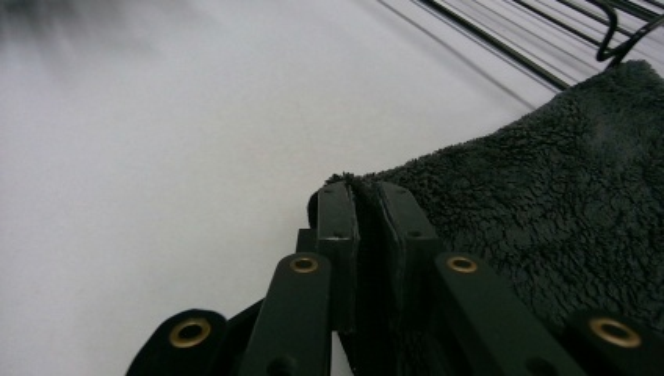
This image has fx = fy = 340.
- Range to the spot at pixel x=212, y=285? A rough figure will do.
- Somewhere near 15 cm.
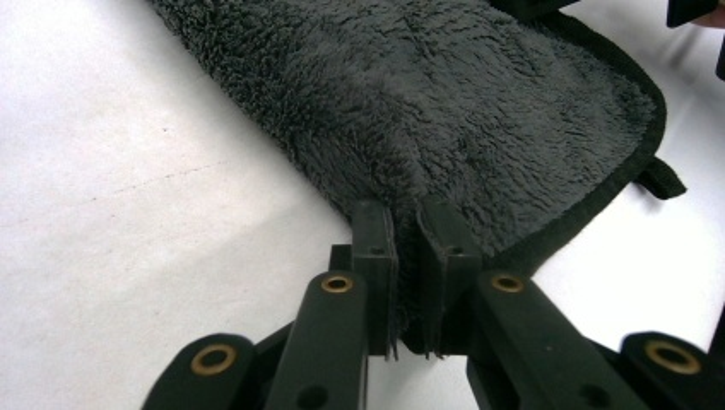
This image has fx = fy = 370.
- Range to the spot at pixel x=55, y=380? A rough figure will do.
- Somewhere near 8 cm.
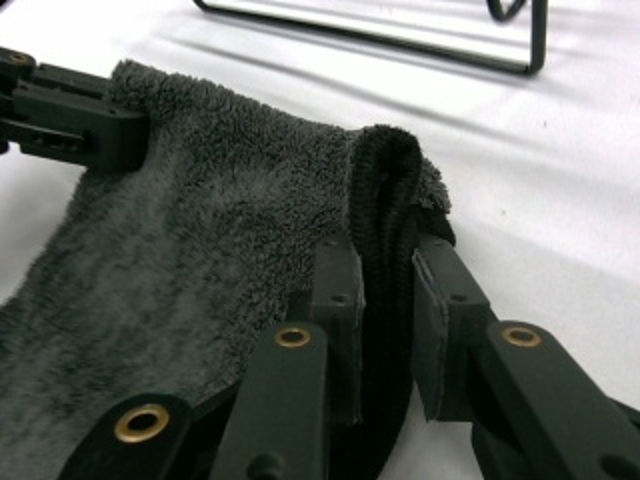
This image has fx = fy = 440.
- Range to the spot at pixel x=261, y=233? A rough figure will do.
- Somewhere near 11 cm.
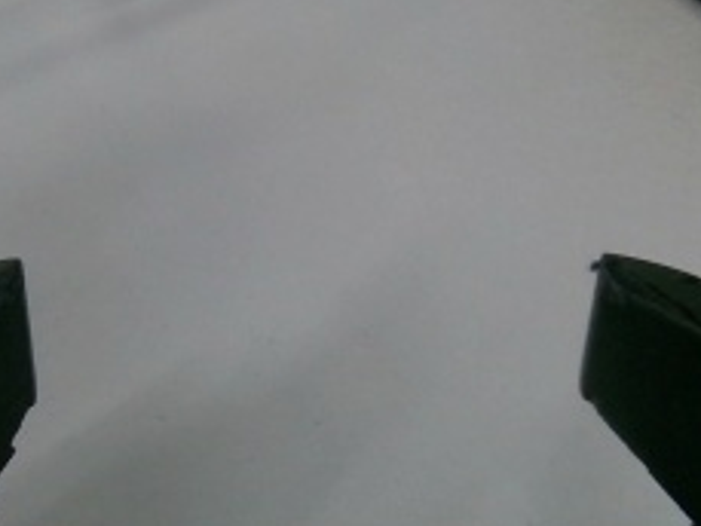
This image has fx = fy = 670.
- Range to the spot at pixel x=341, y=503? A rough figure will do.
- Somewhere near 13 cm.
